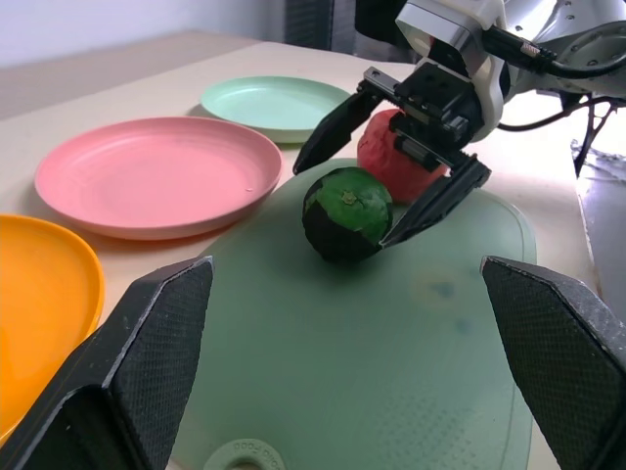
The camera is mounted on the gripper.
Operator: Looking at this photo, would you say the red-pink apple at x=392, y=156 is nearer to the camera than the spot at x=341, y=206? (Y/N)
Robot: N.
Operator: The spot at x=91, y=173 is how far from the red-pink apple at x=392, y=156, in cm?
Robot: 25.5 cm.
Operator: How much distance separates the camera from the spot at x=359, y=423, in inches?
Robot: 6.9 in.
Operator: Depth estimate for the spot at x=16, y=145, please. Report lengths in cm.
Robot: 38.6 cm.
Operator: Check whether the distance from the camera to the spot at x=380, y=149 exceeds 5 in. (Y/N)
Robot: Y.
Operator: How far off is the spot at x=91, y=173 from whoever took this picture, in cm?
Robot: 32.9 cm.
